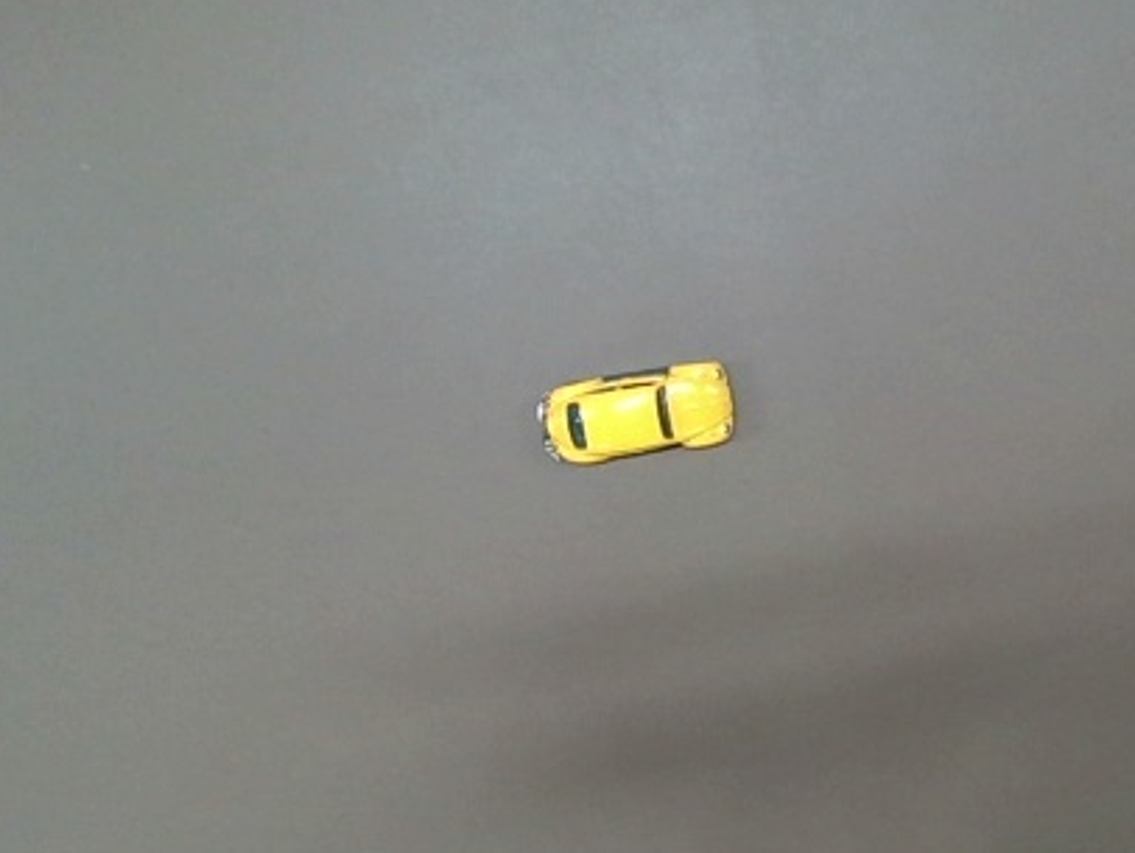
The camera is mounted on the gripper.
**Question:** Before the grasp: does the yellow beetle car at pixel <624, 415> fit within a 2 centimetres grip aperture? Write 1 for yes and 0 for no.
**Answer:** 0

